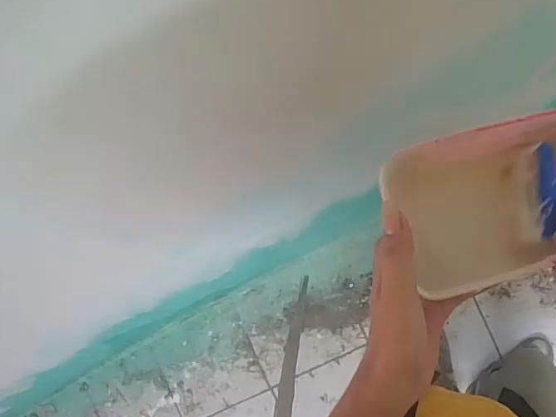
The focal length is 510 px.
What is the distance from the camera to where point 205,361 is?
55.45 inches

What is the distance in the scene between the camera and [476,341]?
3.971ft

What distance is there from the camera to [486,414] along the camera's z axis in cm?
45.6

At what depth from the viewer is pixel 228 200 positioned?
728mm

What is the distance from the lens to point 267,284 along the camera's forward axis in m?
1.381

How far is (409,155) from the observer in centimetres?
35.0

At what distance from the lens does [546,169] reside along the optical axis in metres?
0.326

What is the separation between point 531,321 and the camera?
1.193 metres
